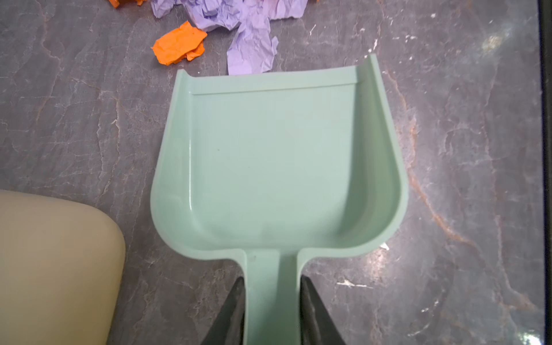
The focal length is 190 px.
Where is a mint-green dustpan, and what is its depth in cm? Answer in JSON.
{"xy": [274, 161], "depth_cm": 12.7}
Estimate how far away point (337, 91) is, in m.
0.130
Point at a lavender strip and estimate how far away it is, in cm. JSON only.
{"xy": [251, 50], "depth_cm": 22.8}
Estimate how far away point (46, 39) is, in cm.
24.4
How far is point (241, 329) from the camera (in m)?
0.072
